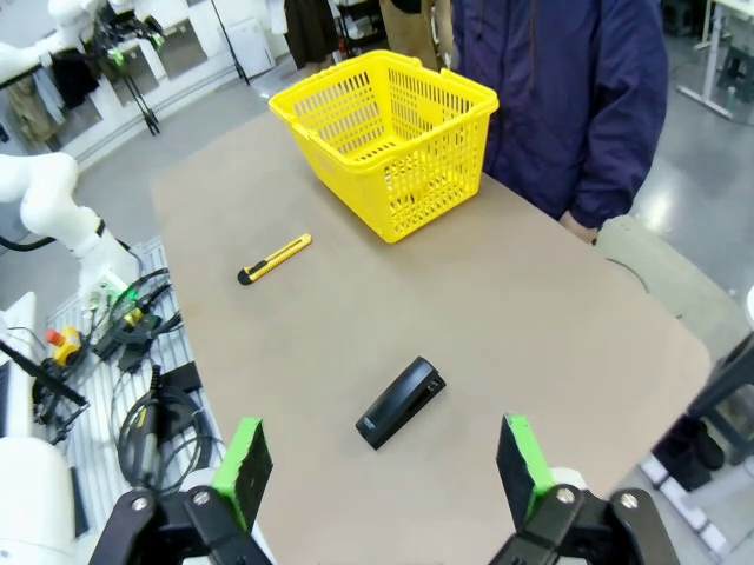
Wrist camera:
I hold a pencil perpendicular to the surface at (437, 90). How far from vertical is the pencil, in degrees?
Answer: Approx. 87 degrees.
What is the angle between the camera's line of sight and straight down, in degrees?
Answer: Approx. 41 degrees.
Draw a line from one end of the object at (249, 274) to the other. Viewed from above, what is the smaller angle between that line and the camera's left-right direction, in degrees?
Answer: Approx. 33 degrees.
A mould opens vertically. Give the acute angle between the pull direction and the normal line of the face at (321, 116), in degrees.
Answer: Approx. 84 degrees.
